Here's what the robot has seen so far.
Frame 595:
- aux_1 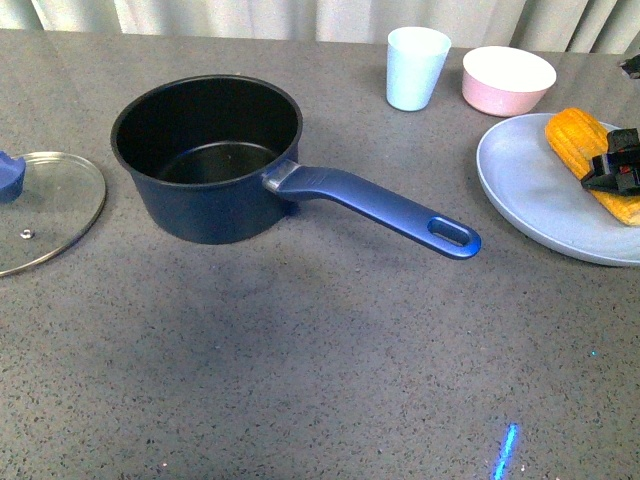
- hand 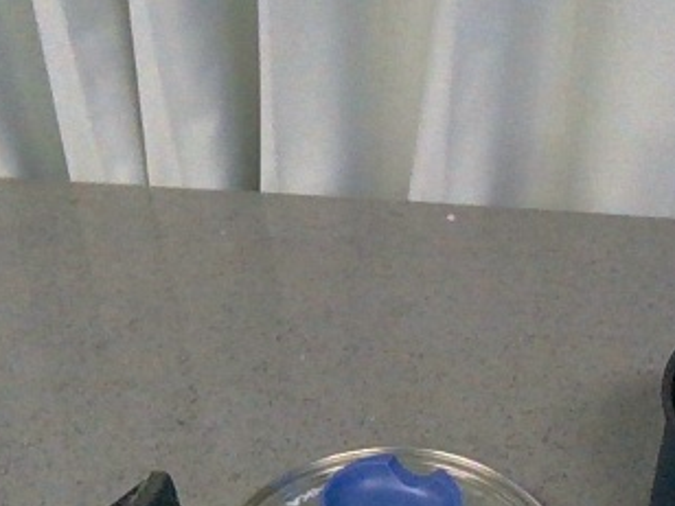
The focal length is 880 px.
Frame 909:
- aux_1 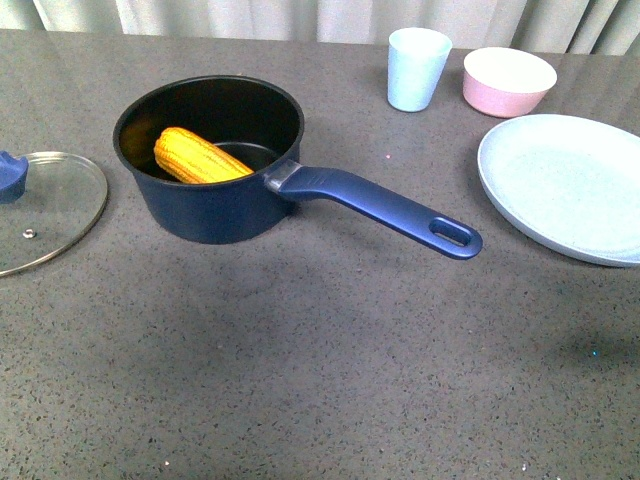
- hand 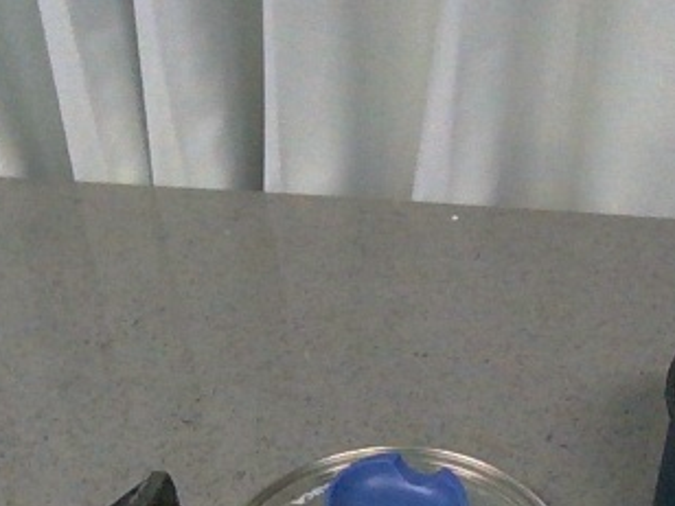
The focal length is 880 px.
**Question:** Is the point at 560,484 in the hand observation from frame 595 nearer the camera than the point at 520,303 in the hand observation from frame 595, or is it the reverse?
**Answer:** The point at 560,484 in the hand observation from frame 595.

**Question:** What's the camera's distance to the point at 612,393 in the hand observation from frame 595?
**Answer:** 503 mm.

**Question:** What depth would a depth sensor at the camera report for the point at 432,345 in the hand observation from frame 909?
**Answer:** 561 mm.

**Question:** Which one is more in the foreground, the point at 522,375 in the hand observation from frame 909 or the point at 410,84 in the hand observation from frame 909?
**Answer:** The point at 522,375 in the hand observation from frame 909.

